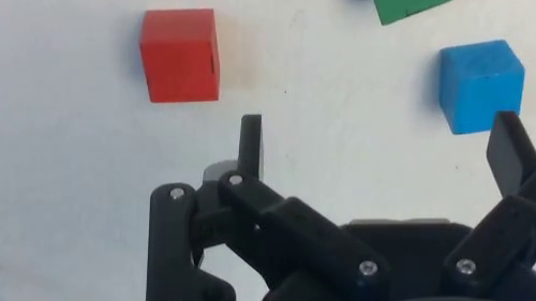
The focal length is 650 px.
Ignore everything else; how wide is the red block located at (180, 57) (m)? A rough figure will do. 0.05 metres
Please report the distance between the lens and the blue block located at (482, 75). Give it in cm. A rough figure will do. 48 centimetres
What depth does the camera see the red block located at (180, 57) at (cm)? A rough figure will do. 45 centimetres
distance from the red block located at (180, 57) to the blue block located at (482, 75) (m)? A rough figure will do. 0.22 metres
